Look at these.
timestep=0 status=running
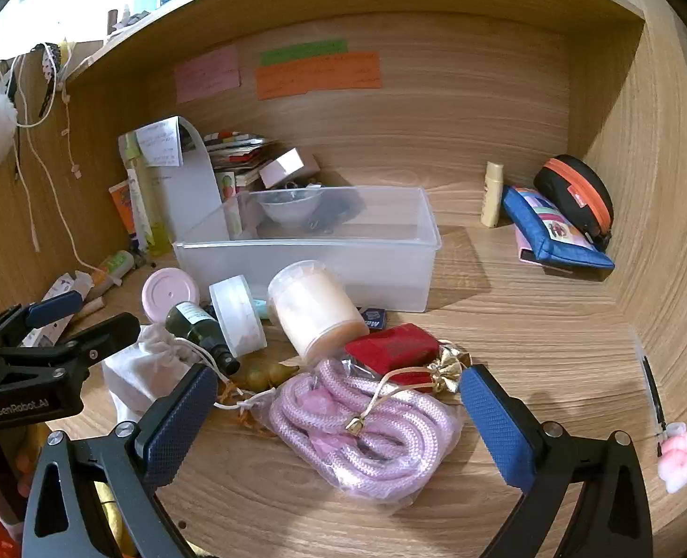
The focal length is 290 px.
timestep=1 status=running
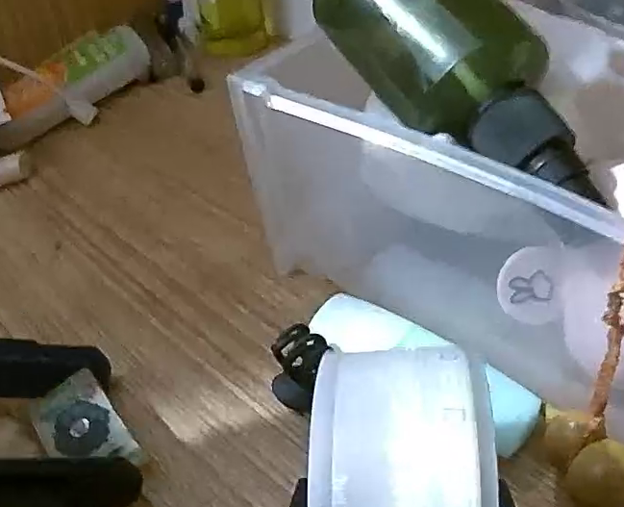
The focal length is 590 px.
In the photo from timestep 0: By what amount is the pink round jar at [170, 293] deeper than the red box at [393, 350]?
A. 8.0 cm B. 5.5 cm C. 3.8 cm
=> B. 5.5 cm
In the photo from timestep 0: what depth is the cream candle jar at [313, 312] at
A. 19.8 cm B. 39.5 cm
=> A. 19.8 cm
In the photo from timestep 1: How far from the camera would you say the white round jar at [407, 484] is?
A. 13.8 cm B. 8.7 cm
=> B. 8.7 cm
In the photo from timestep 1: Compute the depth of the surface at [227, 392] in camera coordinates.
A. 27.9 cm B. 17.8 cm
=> B. 17.8 cm
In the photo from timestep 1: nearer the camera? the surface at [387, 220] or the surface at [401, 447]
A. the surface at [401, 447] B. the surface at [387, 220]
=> A. the surface at [401, 447]
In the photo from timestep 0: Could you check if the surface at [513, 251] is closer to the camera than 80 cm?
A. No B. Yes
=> B. Yes
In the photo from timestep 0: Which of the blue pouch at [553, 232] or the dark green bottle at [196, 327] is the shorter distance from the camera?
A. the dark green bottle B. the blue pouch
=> A. the dark green bottle
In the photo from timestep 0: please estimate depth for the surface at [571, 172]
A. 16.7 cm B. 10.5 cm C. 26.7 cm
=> C. 26.7 cm
